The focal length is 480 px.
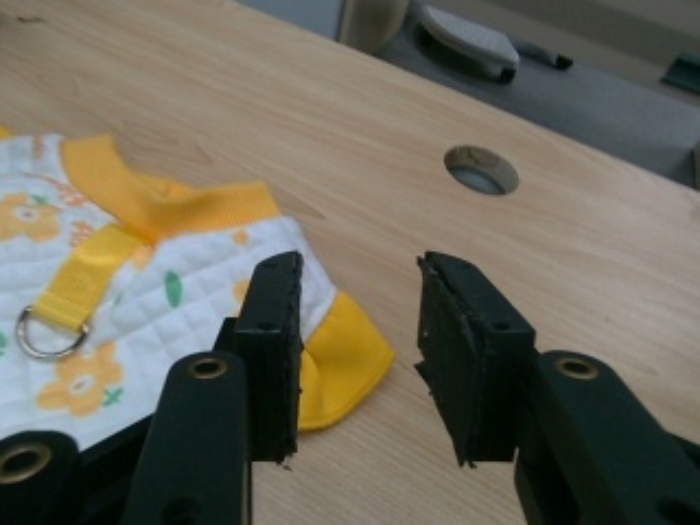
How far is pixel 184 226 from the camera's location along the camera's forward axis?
0.638 ft

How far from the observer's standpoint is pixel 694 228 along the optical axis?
0.313m

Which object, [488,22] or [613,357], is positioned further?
[488,22]

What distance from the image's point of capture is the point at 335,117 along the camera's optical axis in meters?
0.315

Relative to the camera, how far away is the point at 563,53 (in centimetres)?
117.9

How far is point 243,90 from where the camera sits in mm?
313

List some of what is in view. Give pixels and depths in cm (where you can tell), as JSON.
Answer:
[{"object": "orange sleeve cuff", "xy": [346, 362], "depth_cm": 18.4}, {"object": "metal D-ring", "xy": [49, 333]}]

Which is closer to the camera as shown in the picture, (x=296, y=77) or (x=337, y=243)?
(x=337, y=243)

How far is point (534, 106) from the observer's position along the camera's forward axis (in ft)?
5.117

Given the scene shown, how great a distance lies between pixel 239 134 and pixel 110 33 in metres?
0.143

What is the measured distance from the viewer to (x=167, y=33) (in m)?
0.342

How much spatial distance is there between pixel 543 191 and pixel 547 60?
1.788m

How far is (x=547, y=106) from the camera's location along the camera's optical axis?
1577 millimetres

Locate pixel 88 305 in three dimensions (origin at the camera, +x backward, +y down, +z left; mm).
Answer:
(-172, 16, 98)

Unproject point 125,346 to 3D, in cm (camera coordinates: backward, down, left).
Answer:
(-17.1, 3.1, 8.3)

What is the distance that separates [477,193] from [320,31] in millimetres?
1174

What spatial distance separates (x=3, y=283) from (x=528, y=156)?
0.307 m

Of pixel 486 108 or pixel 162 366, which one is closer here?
pixel 162 366
